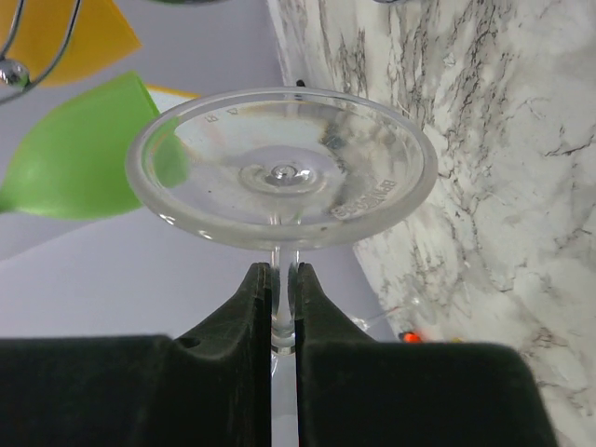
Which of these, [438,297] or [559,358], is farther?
[438,297]

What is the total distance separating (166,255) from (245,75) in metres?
0.459

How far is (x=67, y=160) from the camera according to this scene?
0.206 m

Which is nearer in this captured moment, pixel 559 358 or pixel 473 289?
pixel 559 358

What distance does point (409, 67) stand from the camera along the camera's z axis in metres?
0.256

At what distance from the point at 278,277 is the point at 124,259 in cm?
88.0

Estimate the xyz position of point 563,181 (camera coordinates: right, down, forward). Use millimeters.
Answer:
(121, -21, 166)

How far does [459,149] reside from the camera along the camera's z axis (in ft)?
0.780

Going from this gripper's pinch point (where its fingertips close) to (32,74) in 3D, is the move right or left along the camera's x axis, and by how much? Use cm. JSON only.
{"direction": "left", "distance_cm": 15.8}

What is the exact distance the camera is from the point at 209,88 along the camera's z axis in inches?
28.77

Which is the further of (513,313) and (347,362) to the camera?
(513,313)

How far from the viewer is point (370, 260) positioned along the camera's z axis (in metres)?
0.667

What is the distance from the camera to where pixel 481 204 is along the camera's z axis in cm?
23.8

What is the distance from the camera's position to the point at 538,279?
213 mm

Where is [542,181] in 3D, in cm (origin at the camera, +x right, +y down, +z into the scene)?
(11.9, -2.2, 17.8)

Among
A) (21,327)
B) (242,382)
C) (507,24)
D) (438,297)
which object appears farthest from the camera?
(21,327)

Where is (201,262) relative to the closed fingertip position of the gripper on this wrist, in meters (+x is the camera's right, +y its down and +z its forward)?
(-0.232, 0.066, 0.724)

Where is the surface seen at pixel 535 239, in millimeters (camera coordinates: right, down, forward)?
(130, 8, 201)

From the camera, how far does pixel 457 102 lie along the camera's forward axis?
0.715 feet

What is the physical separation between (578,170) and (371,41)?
0.200m

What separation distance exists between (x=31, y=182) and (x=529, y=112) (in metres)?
0.270

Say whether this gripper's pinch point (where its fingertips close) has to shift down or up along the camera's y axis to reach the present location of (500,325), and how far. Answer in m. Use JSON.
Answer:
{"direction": "down", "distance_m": 0.058}

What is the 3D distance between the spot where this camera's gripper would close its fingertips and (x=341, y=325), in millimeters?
67

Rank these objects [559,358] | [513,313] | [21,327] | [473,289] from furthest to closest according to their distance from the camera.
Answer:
[21,327] → [473,289] → [513,313] → [559,358]

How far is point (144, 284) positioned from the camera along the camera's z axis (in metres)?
0.867

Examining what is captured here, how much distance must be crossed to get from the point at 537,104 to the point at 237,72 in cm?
66.1

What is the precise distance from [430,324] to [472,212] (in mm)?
253
